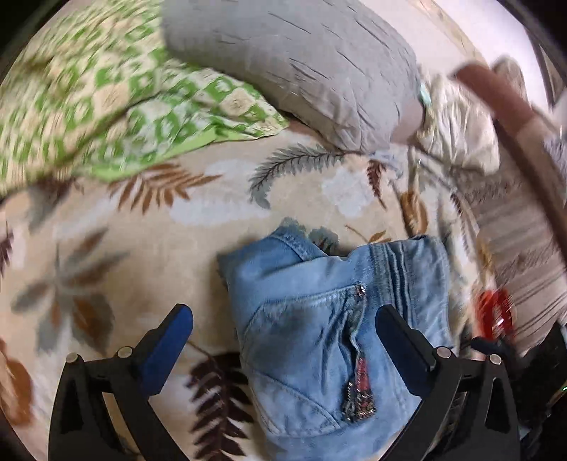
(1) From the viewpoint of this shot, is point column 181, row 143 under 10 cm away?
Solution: Nope.
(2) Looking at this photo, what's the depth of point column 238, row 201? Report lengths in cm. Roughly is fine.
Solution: The z-distance from the camera to point column 238, row 201 is 26 cm.
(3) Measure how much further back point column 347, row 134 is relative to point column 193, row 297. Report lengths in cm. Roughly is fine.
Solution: Relative to the camera, point column 347, row 134 is deeper than point column 193, row 297 by 15 cm.
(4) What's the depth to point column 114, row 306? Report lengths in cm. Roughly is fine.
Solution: The camera is separated from point column 114, row 306 by 15 cm.
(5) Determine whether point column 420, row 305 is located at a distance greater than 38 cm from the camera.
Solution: Nope.
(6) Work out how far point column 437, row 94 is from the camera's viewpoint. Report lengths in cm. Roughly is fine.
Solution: From the lens, point column 437, row 94 is about 44 cm away.
